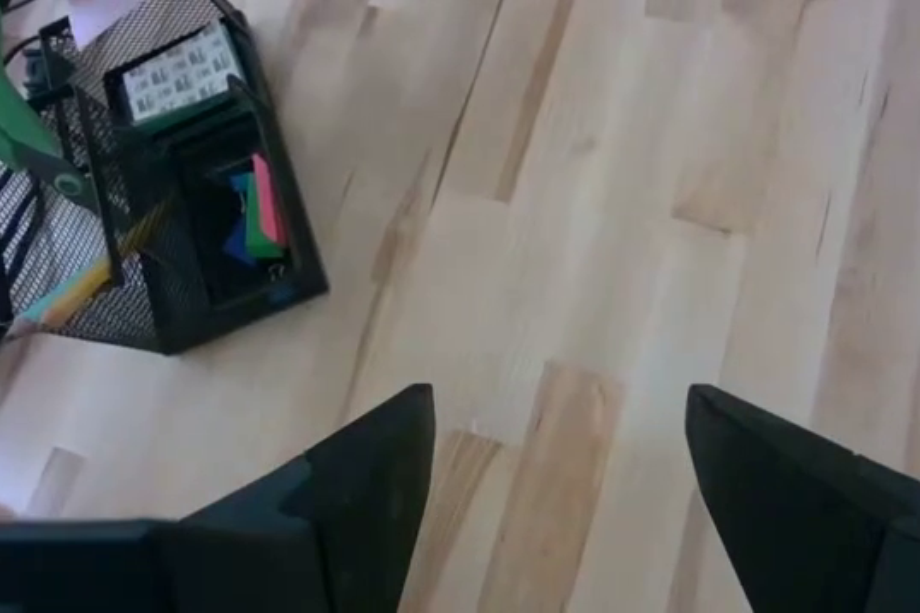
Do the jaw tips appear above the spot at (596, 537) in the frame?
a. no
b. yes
b
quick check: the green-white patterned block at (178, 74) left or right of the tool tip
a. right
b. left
b
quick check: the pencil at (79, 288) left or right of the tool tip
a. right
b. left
b
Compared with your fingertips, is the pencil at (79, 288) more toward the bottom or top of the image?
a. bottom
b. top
b
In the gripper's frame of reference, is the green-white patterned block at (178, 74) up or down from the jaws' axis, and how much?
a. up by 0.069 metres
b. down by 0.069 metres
a
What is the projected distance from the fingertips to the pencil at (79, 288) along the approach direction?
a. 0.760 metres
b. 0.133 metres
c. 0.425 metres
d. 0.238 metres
b
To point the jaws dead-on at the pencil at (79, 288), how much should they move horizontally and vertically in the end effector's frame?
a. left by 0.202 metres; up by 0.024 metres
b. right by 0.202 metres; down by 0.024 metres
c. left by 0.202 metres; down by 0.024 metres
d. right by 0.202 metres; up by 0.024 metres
c
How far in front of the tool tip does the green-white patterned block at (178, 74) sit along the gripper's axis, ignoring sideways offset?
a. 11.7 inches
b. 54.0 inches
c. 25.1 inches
a
